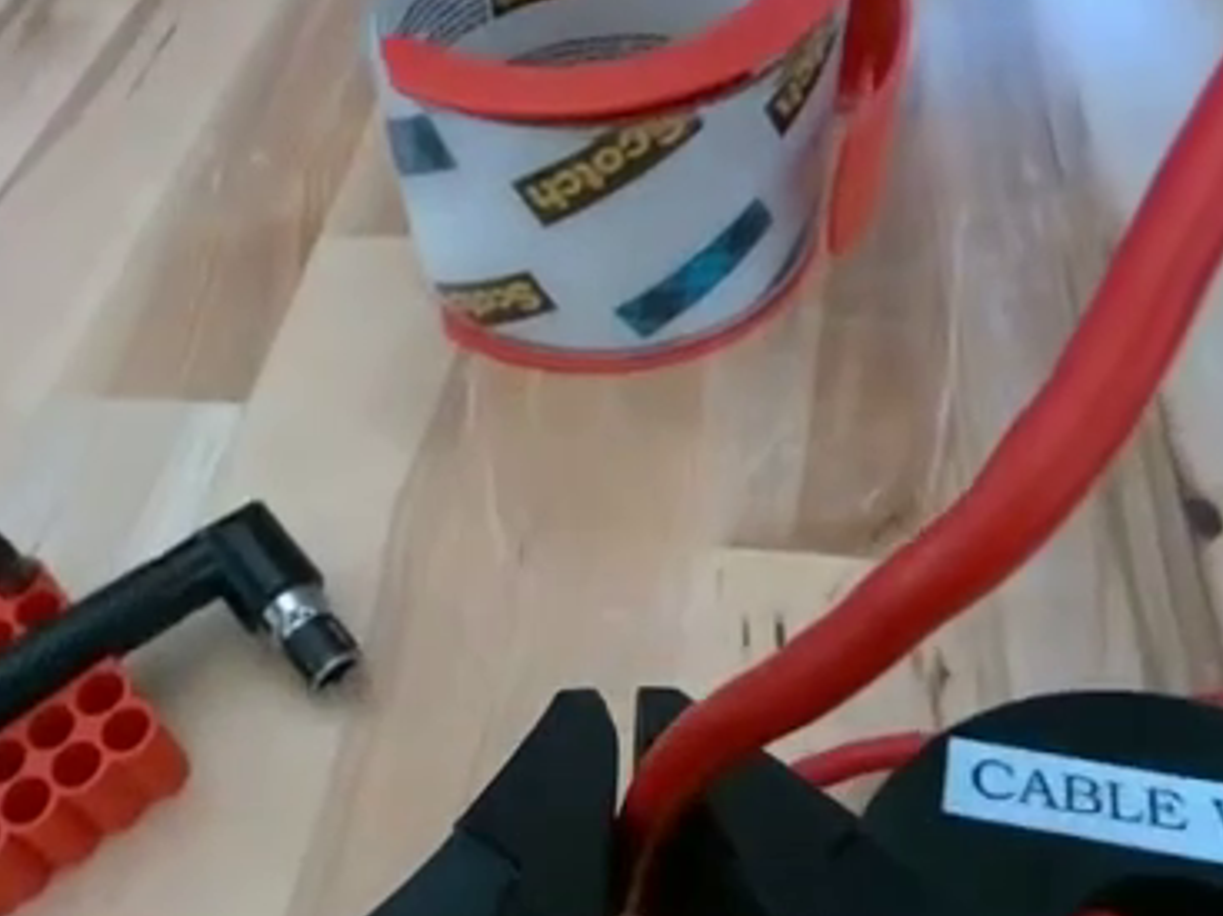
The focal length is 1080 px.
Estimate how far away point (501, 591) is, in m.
0.179
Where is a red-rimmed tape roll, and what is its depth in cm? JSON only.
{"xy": [621, 148], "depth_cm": 16.8}
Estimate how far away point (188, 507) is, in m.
0.197
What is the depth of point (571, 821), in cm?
7.5
